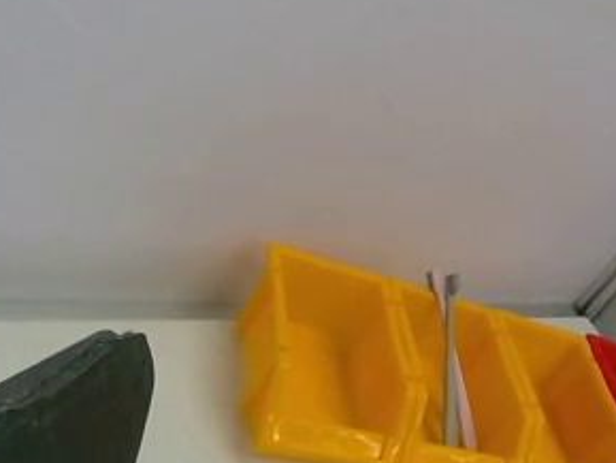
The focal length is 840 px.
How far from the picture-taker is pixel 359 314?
762 millimetres

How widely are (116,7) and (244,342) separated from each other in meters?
0.295

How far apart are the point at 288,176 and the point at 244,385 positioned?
17.7 centimetres

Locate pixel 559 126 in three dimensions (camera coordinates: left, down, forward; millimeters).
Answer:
(-248, -103, 808)

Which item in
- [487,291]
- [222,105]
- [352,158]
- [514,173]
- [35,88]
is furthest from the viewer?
[487,291]

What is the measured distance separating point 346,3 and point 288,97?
0.278 feet

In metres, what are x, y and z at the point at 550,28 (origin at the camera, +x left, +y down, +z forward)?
(-0.210, -0.175, 0.707)

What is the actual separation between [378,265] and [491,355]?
0.150 metres

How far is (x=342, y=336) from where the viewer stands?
772 mm

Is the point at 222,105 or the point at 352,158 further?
the point at 352,158

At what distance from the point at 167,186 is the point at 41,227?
9.6 cm

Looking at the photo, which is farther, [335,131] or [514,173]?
[514,173]

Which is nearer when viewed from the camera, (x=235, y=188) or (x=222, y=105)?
(x=222, y=105)

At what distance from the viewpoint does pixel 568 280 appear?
1040 mm

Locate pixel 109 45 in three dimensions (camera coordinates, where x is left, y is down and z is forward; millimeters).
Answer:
(127, -120, 554)

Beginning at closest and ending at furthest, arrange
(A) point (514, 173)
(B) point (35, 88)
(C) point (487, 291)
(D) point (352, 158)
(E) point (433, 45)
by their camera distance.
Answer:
(B) point (35, 88)
(E) point (433, 45)
(D) point (352, 158)
(A) point (514, 173)
(C) point (487, 291)

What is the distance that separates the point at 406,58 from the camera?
26.14 inches

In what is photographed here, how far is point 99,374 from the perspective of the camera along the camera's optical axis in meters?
0.130

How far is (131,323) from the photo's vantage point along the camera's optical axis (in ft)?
2.305

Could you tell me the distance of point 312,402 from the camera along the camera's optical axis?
70.9cm

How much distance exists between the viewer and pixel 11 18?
516 millimetres

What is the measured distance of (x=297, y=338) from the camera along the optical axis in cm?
76.2

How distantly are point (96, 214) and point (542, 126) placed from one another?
42.3 cm
